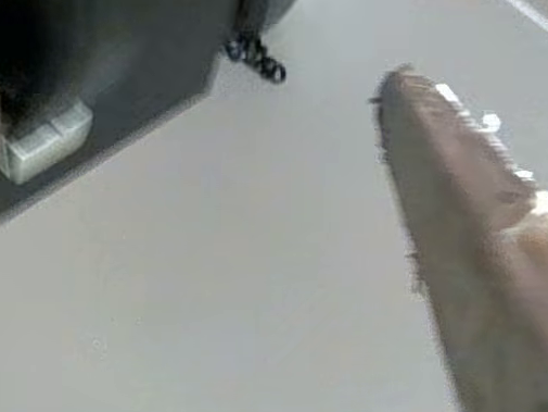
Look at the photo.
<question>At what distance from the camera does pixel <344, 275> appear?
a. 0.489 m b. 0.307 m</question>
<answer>a</answer>
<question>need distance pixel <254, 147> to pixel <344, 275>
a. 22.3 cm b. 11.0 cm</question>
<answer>b</answer>
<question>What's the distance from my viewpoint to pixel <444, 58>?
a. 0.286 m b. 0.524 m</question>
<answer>b</answer>
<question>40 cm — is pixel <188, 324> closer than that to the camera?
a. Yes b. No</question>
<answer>b</answer>
